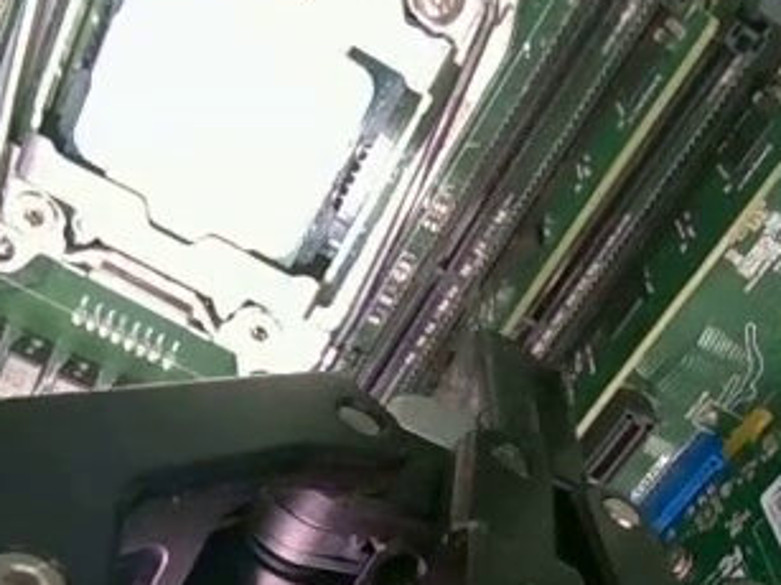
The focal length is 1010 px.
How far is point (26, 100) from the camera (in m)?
0.177
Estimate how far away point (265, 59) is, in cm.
16.8
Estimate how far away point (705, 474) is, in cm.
20.2
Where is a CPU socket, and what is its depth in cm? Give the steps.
Location: (235, 85)
Opposite edges: (15, 38), (447, 157)
Span in the image = sqrt((447 - 15)**2 + (157 - 38)**2) = 448 px
Actual span ~ 7.7 cm
Depth = focal length * actual span / span in the image = 1010 * 7.7 / 448 = 17.4 cm
